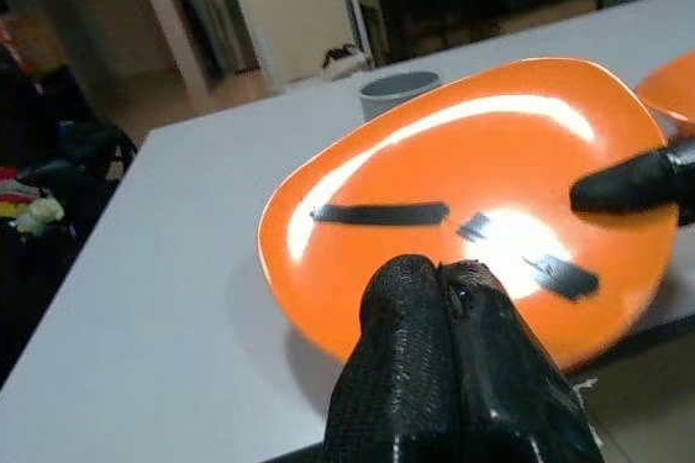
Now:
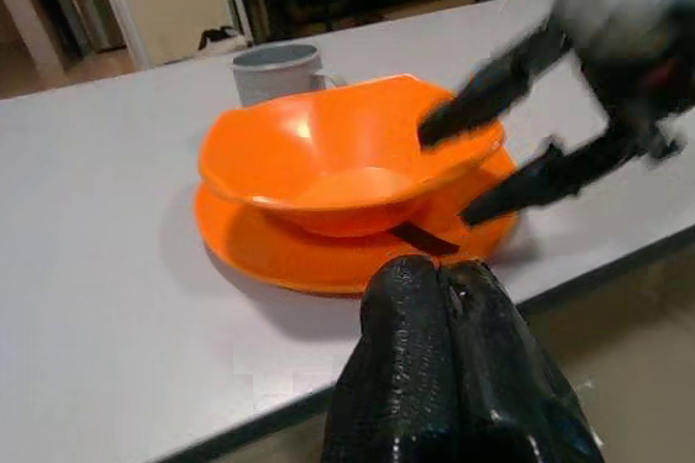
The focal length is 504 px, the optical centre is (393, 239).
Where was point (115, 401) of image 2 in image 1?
[261, 401]
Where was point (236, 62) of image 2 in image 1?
[363, 91]
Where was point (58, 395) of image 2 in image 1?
[217, 391]
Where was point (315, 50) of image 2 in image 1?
[436, 77]
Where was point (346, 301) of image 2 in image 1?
hidden
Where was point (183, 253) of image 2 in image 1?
hidden
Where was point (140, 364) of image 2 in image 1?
[281, 370]
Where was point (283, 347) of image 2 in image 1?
hidden
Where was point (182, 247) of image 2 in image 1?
hidden
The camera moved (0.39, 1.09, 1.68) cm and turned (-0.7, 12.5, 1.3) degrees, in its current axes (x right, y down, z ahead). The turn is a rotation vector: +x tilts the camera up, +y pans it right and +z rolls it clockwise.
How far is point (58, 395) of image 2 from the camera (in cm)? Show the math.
In image 1: (217, 391)
Lens distortion: small
Without the rotation = (217, 391) rotated by (0.7, -12.5, -1.3) degrees = (86, 406)
Disparity in x = 86 − 58 = 28 px
Pixels from centre = 86 − 393 = -307 px
Depth = (focal length × move right − pixels from centre × move ahead) / disparity = (504 × 0.39 − (-307) × 1.68) / 28 = (196.56 − (-515.76)) / 28 = 712.32 / 28 = 25.4 cm
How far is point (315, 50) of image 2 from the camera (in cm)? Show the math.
In image 1: (436, 77)
Lens distortion: small
Without the rotation = (436, 77) rotated by (0.7, -12.5, -1.3) degrees = (322, 69)
Disparity in y = 69 − 50 = 19 px
Pixels from centre = 69 − 239 = -170 px
Depth = (focal length × move down − pixels from centre × move ahead) / disparity = (504 × 1.09 − (-170) × 1.68) / 19 = (549.36 − (-285.6)) / 19 = 834.96 / 19 = 43.9 cm
